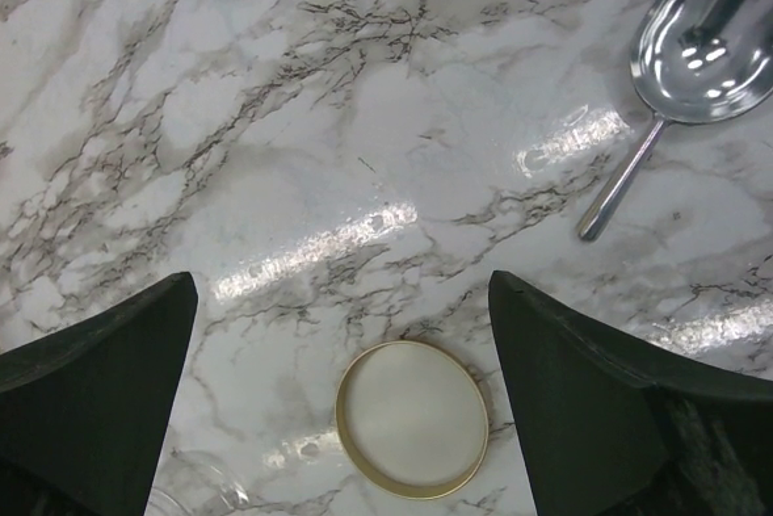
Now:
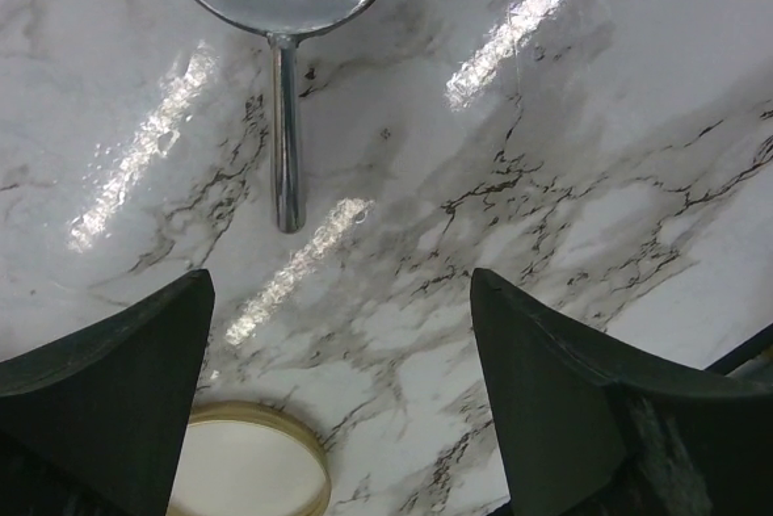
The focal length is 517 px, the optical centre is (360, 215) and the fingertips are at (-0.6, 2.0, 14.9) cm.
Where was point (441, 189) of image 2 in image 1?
[696, 272]
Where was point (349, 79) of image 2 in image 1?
[672, 171]
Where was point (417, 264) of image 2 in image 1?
[650, 320]
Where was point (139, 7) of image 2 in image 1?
[570, 80]
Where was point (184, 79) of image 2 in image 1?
[568, 125]
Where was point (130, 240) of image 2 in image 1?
[469, 202]
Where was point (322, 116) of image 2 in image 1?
[640, 185]
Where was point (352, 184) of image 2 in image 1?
[635, 237]
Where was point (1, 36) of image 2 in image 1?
[486, 62]
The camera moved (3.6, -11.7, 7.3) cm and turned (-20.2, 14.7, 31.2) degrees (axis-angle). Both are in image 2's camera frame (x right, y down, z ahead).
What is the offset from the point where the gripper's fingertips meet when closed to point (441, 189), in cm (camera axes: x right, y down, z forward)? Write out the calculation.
In image 1: (696, 272)
Lens distortion: small
Corrected for the turn = (696, 272) rotated by (20.2, -14.7, -31.2) degrees = (488, -44)
Parallax in y = -44 − 189 = -233 px
Pixels from centre = -44 − 215 = -259 px
Depth = (focal length × move down − pixels from centre × move ahead) / parallax = (517 × (-11.7) − (-259) × 7.3) / (-233) = (-6048.9 − (-1890.7)) / (-233) = -4158.2 / (-233) = 17.8 cm
Right of the camera = (x − centre x) × depth / focal length = (441 − 360) × 17.8 / 517 = 2.8 cm
Down from the camera = (y − centre y) × depth / focal length = (189 − 215) × 17.8 / 517 = -0.9 cm
From the fingertips = (right, down, depth) − fingertips = (2.8, -0.9, 17.8) − (-0.6, 2.0, 14.9) = (3.4, -2.9, 2.9) cm
Would closing now pinch that exact spot? no
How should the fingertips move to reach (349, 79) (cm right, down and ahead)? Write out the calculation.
In image 1: (672, 171)
Lens distortion: small
Corrected for the turn = (672, 171) rotated by (20.2, -14.7, -31.2) degrees = (430, -137)
Parallax in y = -137 − 79 = -216 px
Pixels from centre = -137 − 215 = -352 px
Depth = (focal length × move down − pixels from centre × move ahead) / parallax = (517 × (-11.7) − (-352) × 7.3) / (-216) = (-6048.9 − (-2569.6)) / (-216) = -3479.3 / (-216) = 16.1 cm
Right of the camera = (x − centre x) × depth / focal length = (349 − 360) × 16.1 / 517 = -0.3 cm
Down from the camera = (y − centre y) × depth / focal length = (79 − 215) × 16.1 / 517 = -4.2 cm
From the fingertips = (right, down, depth) − fingertips = (-0.3, -4.2, 16.1) − (-0.6, 2.0, 14.9) = (0.3, -6.2, 1.2) cm
Would closing now pinch that exact spot? no
